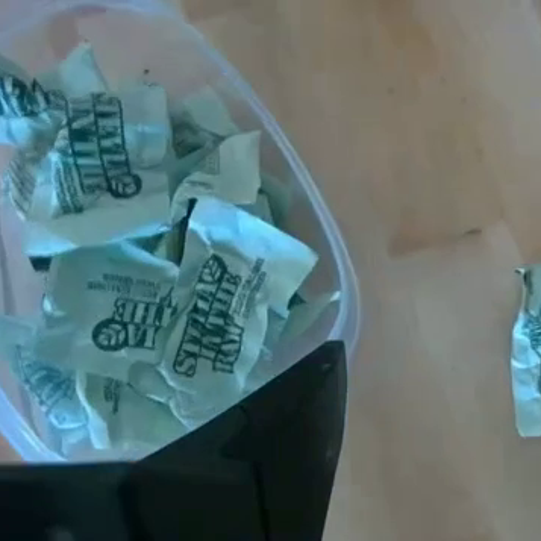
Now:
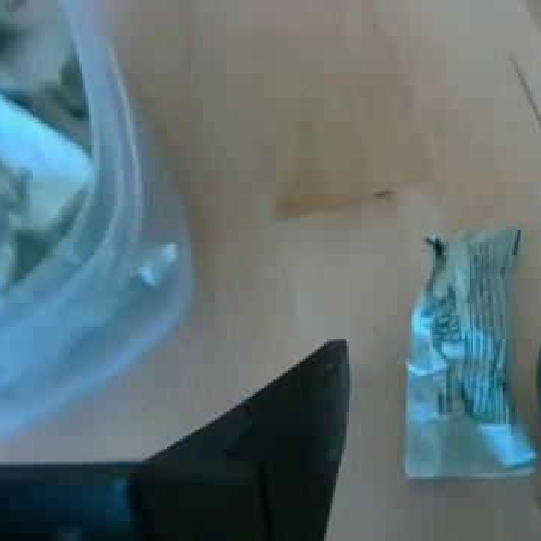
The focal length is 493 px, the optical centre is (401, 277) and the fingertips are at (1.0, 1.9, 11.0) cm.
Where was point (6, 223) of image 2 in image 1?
[253, 298]
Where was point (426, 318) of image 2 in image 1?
[524, 330]
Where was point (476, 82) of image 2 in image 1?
[531, 132]
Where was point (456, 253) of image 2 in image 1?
out of view
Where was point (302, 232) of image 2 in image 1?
[414, 267]
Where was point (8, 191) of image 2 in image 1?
[250, 275]
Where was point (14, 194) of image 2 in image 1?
[254, 277]
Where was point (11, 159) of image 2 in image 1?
[249, 252]
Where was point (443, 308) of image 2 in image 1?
[537, 323]
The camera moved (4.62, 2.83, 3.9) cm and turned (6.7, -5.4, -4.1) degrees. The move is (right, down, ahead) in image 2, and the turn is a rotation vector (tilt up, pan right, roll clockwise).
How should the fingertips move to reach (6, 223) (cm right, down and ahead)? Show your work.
Match in image 1: (253, 298)
Lens distortion: small
Without the rotation = (253, 298) rotated by (-6.7, 5.4, 4.1) degrees = (298, 346)
Disparity in x = 298 − 6 = 292 px
Pixels from centre = 298 − 401 = -103 px
Depth = (focal length × move right − pixels from centre × move ahead) / disparity = (493 × 4.62 − (-103) × 3.9) / 292 = (2277.66 − (-401.7)) / 292 = 2679.36 / 292 = 9.2 cm
Right of the camera = (x − centre x) × depth / focal length = (6 − 401) × 9.2 / 493 = -7.4 cm
Down from the camera = (y − centre y) × depth / focal length = (223 − 277) × 9.2 / 493 = -1.0 cm
Offset = (right, down, depth) − fingertips = (-7.4, -1.0, 9.2) − (1.0, 1.9, 11.0) = (-8.4, -2.9, -1.8) cm
Between the fingers? no
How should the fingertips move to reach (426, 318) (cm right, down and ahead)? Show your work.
Match in image 1: (524, 330)
Lens distortion: small
Without the rotation = (524, 330) rotated by (-6.7, 5.4, 4.1) degrees = (571, 403)
Disparity in x = 571 − 426 = 145 px
Pixels from centre = 571 − 401 = 170 px
Depth = (focal length × move right − pixels from centre × move ahead) / disparity = (493 × 4.62 − 170 × 3.9) / 145 = (2277.66 − 663) / 145 = 1614.66 / 145 = 11.1 cm
Right of the camera = (x − centre x) × depth / focal length = (426 − 401) × 11.1 / 493 = 0.6 cm
Down from the camera = (y − centre y) × depth / focal length = (318 − 277) × 11.1 / 493 = 0.9 cm
Offset = (right, down, depth) − fingertips = (0.6, 0.9, 11.1) − (1.0, 1.9, 11.0) = (-0.4, -1.0, 0.1) cm
Between the fingers? maybe
